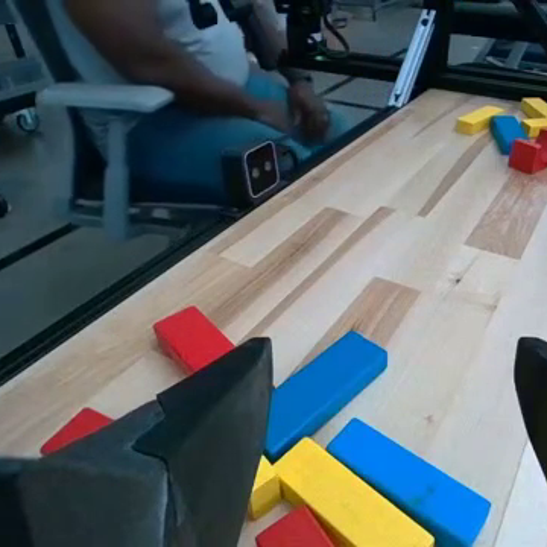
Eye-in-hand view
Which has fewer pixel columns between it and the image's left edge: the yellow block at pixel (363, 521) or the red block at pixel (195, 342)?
The red block.
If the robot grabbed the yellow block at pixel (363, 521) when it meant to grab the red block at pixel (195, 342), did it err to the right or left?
Right.
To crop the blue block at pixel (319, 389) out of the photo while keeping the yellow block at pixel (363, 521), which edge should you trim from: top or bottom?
Top.
